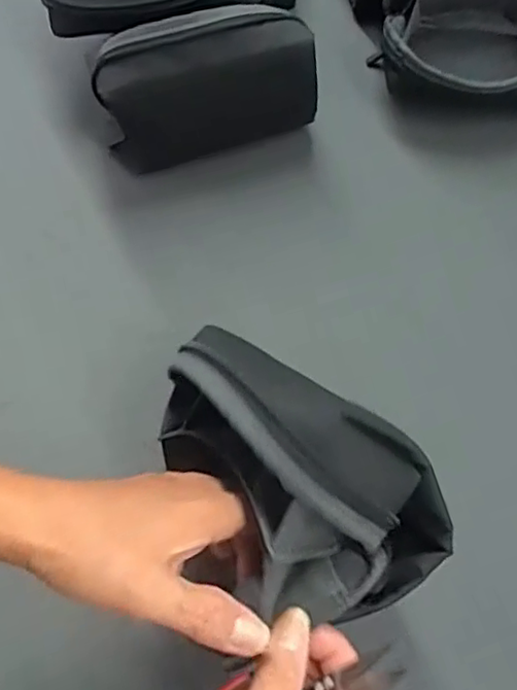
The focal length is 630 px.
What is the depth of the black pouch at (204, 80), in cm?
48.1
